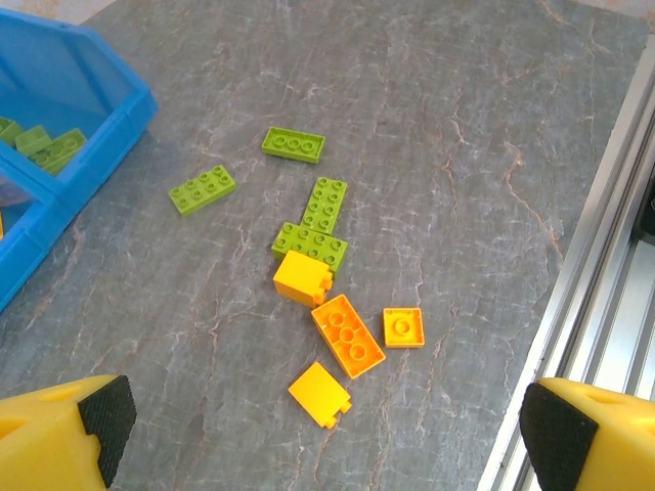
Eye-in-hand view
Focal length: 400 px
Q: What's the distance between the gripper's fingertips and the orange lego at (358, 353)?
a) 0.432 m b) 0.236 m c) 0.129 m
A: b
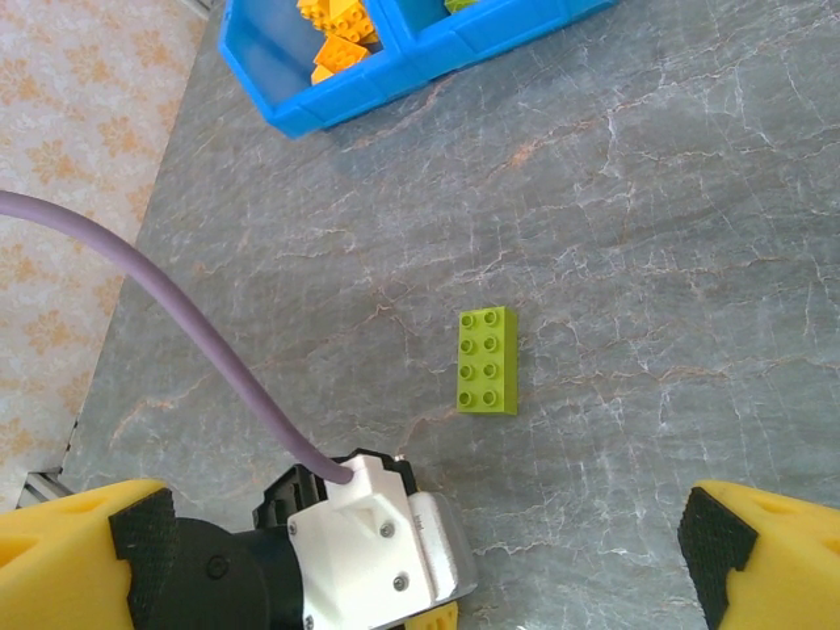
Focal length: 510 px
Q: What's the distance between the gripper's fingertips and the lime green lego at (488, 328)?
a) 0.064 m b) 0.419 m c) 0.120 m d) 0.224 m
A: d
